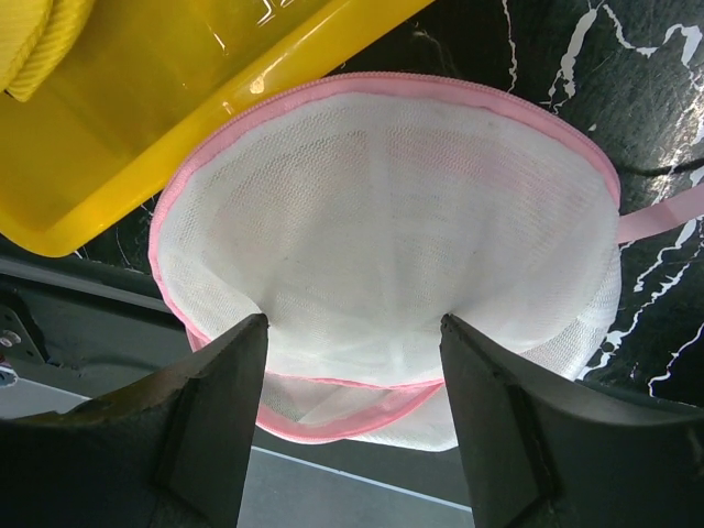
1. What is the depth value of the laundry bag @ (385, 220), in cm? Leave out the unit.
12.3
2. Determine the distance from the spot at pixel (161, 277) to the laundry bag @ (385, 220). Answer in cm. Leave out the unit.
7.7
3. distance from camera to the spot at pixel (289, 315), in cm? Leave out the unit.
14.7
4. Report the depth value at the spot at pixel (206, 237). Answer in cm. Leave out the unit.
12.8
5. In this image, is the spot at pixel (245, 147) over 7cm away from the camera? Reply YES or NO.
YES.
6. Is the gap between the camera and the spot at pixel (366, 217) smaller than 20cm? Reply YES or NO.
YES.
